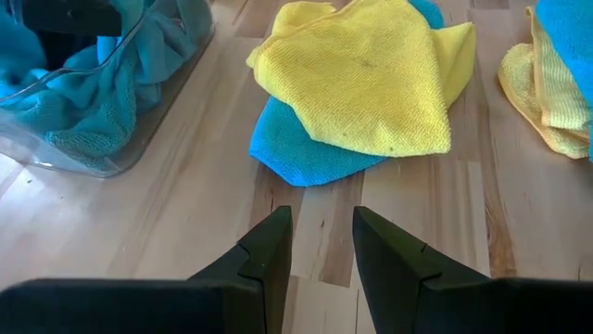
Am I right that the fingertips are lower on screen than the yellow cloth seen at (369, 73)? Yes
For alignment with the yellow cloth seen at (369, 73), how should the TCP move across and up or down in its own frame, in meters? 0.045 meters to the right and 0.046 meters up
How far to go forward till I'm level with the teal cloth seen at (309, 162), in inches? 4.5 inches
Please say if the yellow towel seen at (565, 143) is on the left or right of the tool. Right
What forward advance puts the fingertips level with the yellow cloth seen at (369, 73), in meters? 0.154 meters
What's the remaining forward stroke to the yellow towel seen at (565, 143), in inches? 4.7 inches
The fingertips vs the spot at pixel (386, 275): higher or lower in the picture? Higher
